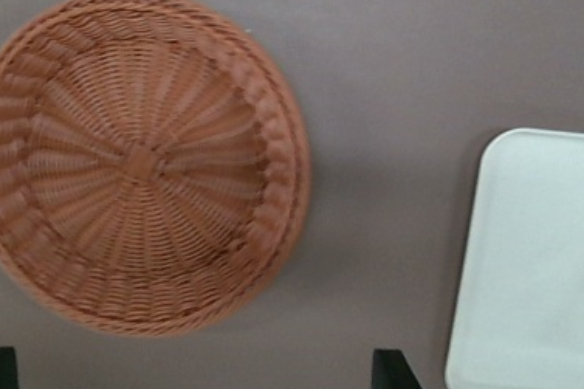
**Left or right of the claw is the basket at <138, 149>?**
left

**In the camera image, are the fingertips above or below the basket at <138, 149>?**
below

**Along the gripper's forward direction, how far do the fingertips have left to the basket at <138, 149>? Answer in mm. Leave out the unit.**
380

